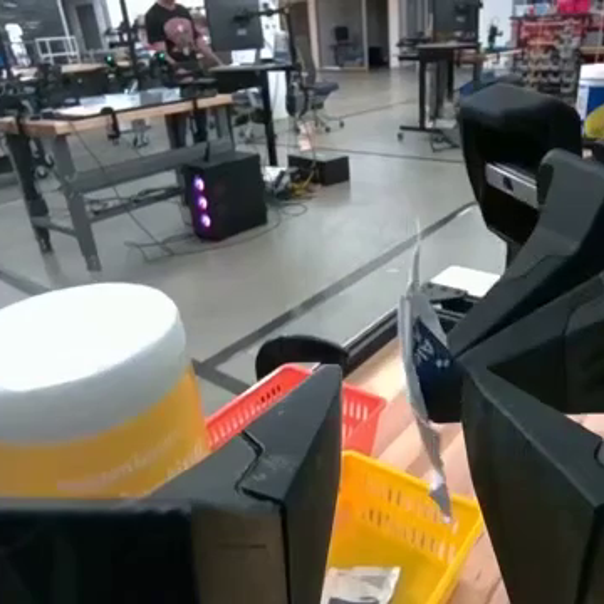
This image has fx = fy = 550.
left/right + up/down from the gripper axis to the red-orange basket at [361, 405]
Move the gripper 0.7 centimeters left and 18.6 centimeters down.

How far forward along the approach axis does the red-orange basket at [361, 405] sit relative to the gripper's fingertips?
Around 31.7 centimeters forward.

